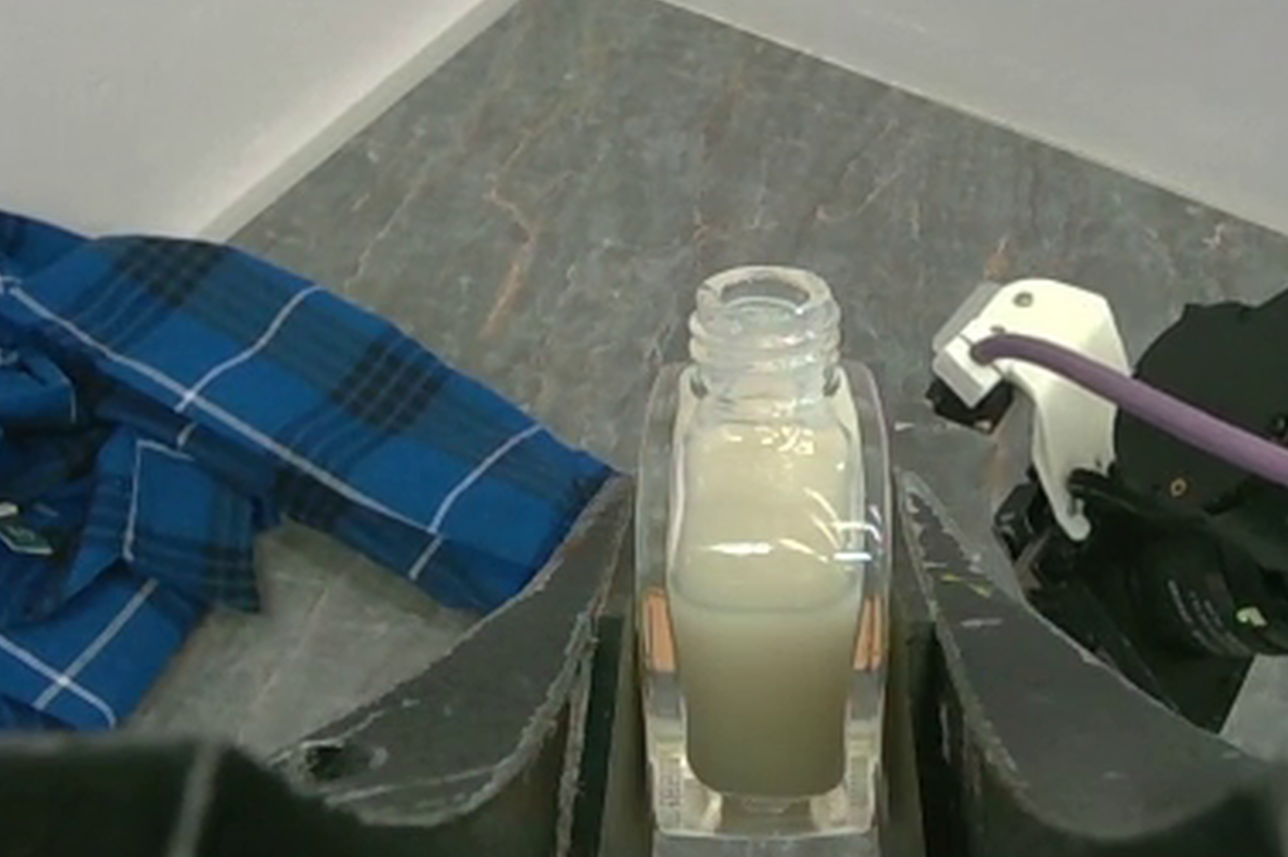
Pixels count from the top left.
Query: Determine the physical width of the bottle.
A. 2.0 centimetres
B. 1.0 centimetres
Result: A.
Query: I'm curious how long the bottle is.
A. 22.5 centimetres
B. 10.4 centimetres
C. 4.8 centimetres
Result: C.
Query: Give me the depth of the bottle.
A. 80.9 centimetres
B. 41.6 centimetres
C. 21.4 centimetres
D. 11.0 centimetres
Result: D.
